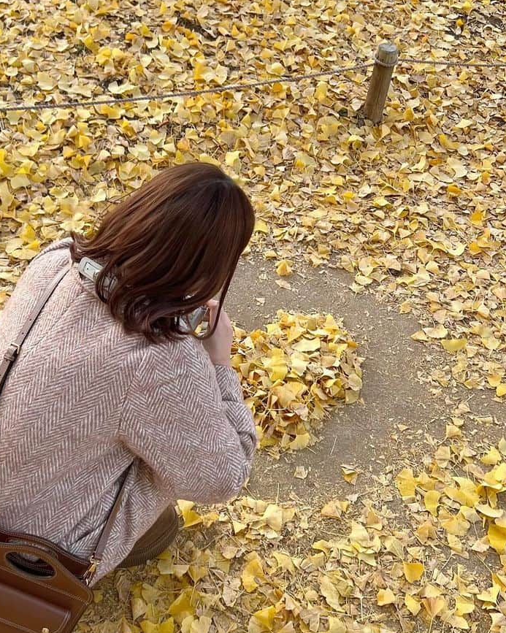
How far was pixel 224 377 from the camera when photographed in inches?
73.2

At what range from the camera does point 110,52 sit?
4483mm

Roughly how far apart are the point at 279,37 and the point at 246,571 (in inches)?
155

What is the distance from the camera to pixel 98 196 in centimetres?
375

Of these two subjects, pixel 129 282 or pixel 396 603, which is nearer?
pixel 129 282

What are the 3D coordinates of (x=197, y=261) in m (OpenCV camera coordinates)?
(-0.12, -0.11, 1.48)

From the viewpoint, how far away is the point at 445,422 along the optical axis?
122 inches

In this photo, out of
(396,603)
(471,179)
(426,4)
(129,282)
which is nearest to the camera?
(129,282)

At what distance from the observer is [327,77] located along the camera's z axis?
4.88 metres

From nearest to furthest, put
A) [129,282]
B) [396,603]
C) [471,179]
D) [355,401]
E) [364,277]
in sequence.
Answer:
1. [129,282]
2. [396,603]
3. [355,401]
4. [364,277]
5. [471,179]

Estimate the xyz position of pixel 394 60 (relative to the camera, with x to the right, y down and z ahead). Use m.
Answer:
(0.85, -1.55, 4.38)

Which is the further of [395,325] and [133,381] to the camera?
[395,325]

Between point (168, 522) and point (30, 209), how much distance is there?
2.01 metres

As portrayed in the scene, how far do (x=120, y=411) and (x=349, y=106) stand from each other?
375cm

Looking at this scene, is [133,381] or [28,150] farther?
[28,150]

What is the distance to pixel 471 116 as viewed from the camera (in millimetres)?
4974

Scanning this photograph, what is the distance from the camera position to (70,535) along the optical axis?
64.0 inches

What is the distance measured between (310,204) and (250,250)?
56cm

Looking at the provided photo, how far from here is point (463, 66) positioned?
5285 mm

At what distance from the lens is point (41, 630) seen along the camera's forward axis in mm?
1568

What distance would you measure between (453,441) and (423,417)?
16 centimetres

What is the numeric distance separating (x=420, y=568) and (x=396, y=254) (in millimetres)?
1896

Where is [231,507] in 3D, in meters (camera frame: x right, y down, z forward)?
(-0.08, 0.71, 2.57)
